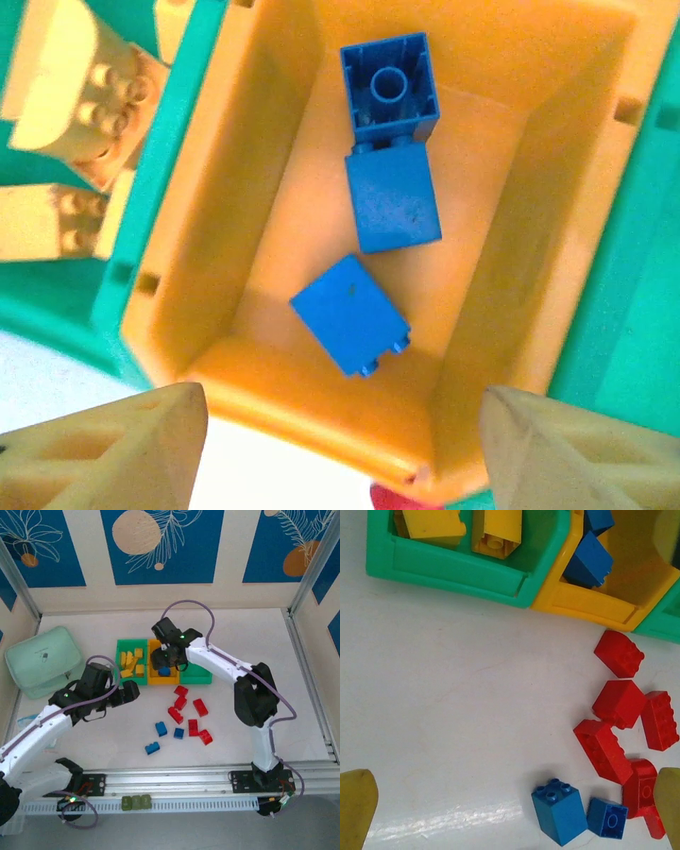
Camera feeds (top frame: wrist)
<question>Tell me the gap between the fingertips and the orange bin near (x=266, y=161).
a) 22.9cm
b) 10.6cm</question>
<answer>b</answer>
